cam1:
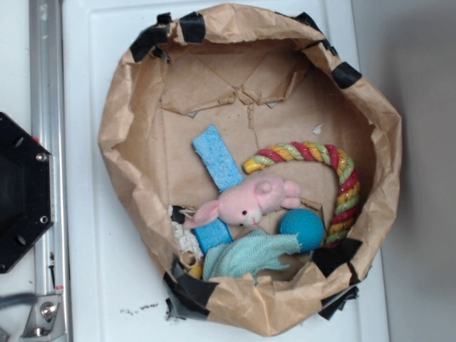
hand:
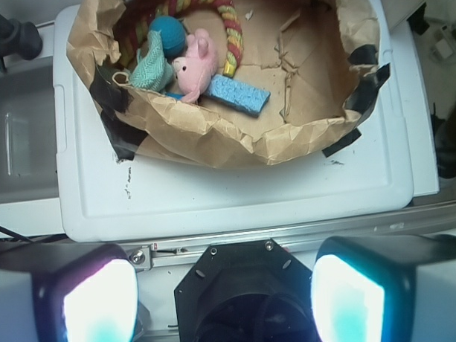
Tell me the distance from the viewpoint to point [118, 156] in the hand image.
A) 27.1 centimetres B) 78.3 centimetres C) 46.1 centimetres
A
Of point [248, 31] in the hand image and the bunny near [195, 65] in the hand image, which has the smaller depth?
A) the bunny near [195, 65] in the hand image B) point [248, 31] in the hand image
A
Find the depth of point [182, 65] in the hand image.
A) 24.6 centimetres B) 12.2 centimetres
A
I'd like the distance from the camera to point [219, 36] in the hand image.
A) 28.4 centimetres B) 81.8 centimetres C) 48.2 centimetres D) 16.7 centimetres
A
